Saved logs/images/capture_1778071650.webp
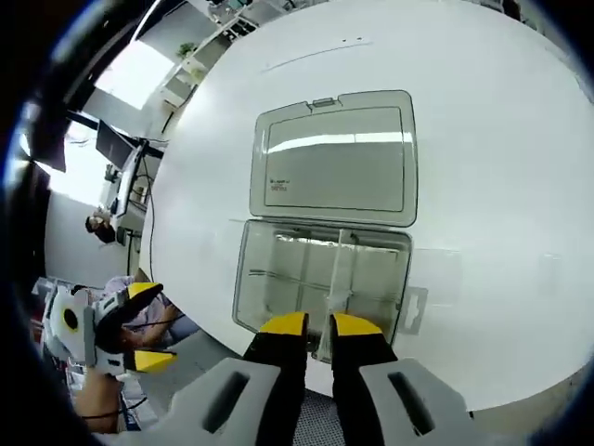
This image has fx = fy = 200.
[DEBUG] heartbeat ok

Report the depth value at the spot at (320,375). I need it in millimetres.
Approximately 176 millimeters.

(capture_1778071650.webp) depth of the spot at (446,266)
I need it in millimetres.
The depth is 150 millimeters.

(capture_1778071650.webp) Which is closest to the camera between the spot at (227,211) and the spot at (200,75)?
The spot at (227,211), it seems.

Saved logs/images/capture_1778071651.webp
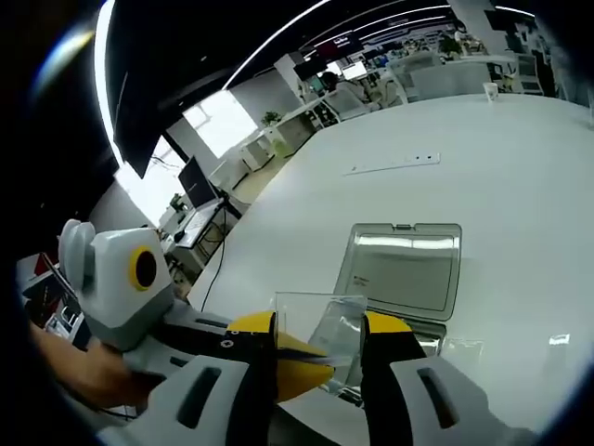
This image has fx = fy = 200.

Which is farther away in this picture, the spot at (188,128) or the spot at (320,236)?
Looks like the spot at (188,128).

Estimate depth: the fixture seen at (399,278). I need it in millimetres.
The depth is 227 millimeters.

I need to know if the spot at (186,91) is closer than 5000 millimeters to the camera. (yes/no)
Yes

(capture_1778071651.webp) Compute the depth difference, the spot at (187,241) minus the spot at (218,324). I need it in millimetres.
614 millimeters more distance.

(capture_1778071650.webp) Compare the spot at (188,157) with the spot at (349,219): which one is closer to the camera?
the spot at (349,219)

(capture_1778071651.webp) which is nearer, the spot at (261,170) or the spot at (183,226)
Closer: the spot at (183,226)

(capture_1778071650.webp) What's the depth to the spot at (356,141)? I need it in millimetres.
Approximately 158 millimeters.

